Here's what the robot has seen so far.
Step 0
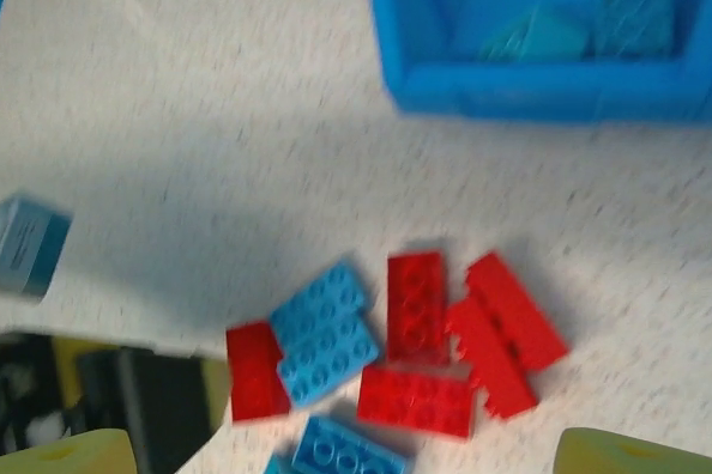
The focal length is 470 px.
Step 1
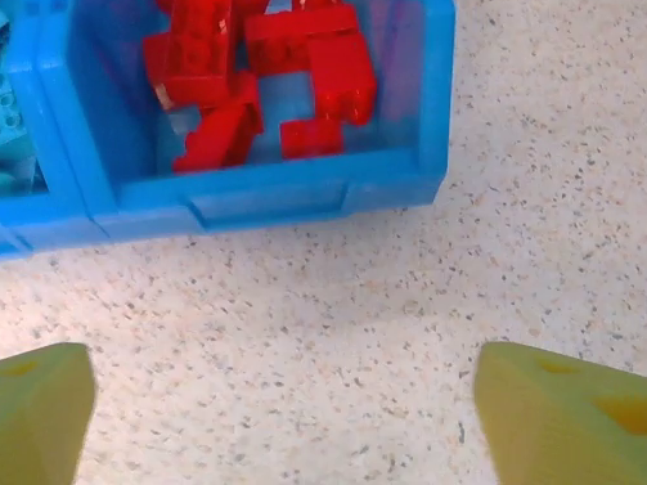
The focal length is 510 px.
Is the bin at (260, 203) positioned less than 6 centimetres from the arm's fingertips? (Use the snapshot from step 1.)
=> no
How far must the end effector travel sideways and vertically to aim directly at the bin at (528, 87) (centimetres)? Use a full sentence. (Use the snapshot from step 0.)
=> The end effector points straight at the bin at (528, 87) after shifting 9.4 centimetres right and 5.4 centimetres up.
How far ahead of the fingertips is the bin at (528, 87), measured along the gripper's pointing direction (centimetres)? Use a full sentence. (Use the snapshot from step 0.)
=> The fingertips would draw level with the bin at (528, 87) after a forward move of 18.4 centimetres.
